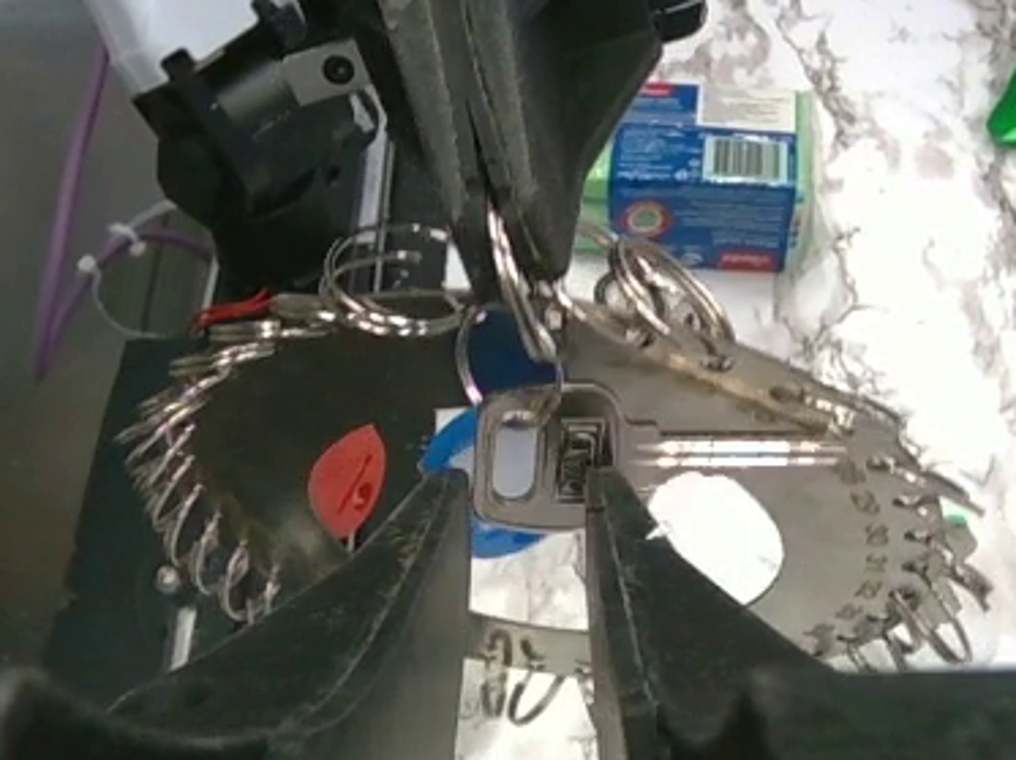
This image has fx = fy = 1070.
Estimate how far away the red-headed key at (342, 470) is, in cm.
17.4
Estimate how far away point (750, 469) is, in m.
0.16
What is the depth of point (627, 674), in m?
0.08
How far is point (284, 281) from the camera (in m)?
0.55
